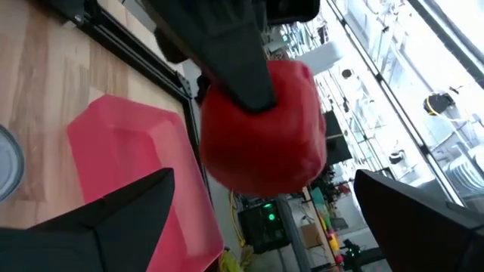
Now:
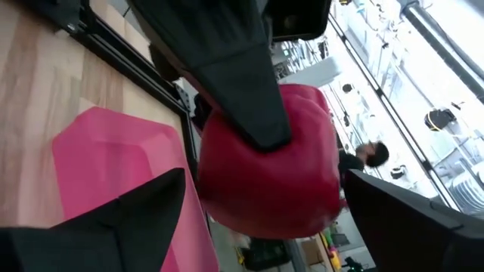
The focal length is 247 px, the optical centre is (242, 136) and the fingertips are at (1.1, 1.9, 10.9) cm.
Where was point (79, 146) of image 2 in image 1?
[94, 131]
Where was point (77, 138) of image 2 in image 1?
[91, 124]
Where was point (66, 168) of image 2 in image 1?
[83, 152]
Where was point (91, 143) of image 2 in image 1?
[103, 130]
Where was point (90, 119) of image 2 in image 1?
[101, 105]
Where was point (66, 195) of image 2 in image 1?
[83, 177]
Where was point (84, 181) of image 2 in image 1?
[101, 164]
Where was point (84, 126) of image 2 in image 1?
[96, 113]
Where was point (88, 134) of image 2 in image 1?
[101, 121]
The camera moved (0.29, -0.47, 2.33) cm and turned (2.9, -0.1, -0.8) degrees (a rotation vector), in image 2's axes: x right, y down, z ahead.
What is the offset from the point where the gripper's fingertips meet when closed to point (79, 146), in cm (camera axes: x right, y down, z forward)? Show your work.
Same point in image 1: (94, 131)
Lens distortion: small
Without the rotation = (94, 131) rotated by (-2.9, 0.1, 0.8) degrees = (95, 141)
Parallax in x = 95 - 79 = 16 px
Pixels from centre = 95 - 242 = -147 px
Depth = (focal length * move right - pixels from centre * move ahead) / parallax = (247 * 0.29 - (-147) * 2.33) / 16 = (71.63 - (-342.51)) / 16 = 414.14 / 16 = 25.9 cm
Right of the camera = (x - centre x) * depth / focal length = (79 - 242) * 25.9 / 247 = -17.1 cm
Down from the camera = (y - centre y) * depth / focal length = (146 - 136) * 25.9 / 247 = 1.0 cm
From the fingertips = (right, down, depth) - fingertips = (-17.1, 1.0, 25.9) - (1.1, 1.9, 10.9) = (-18.2, -0.9, 15.0) cm
Would the fingertips close on that exact spot? no
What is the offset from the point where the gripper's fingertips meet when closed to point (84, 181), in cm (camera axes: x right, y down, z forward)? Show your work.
Same point in image 1: (101, 164)
Lens distortion: small
Without the rotation = (101, 164) rotated by (-2.9, 0.1, 0.8) degrees = (100, 175)
Parallax in x = 100 - 84 = 16 px
Pixels from centre = 100 - 242 = -142 px
Depth = (focal length * move right - pixels from centre * move ahead) / parallax = (247 * 0.29 - (-142) * 2.33) / 16 = (71.63 - (-330.86)) / 16 = 402.49 / 16 = 25.2 cm
Right of the camera ≈ -16.3 cm
Down from the camera ≈ 4.6 cm
From the fingertips = (right, down, depth) - fingertips = (-16.3, 4.6, 25.2) - (1.1, 1.9, 10.9) = (-17.4, 2.7, 14.3) cm
Would the fingertips close on that exact spot? no
